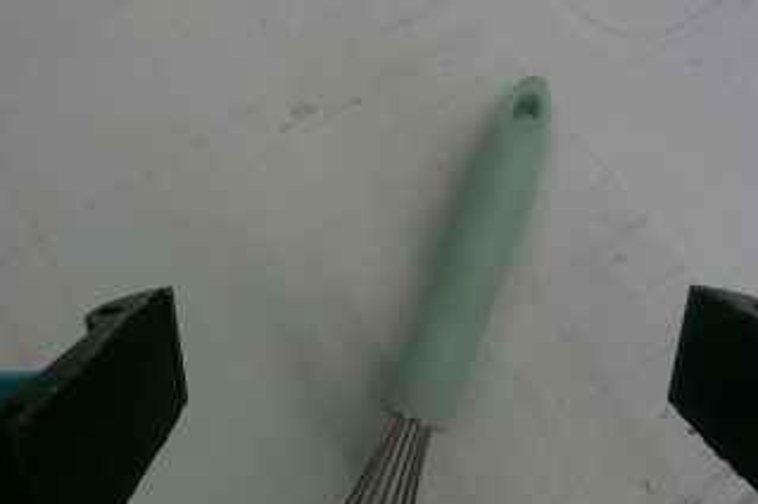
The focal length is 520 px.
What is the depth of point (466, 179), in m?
0.173
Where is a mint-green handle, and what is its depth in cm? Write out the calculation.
Location: (481, 238)
Opposite edges: (442, 236), (509, 260)
Apparent size = sqrt((509 - 442)**2 + (260 - 236)**2) = 71 px
Physical size ~ 2.2 cm
Depth = focal length * physical size / apparent size = 520 * 2.2 / 71 = 16.1 cm
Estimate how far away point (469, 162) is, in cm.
18.9
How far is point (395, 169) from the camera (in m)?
0.191
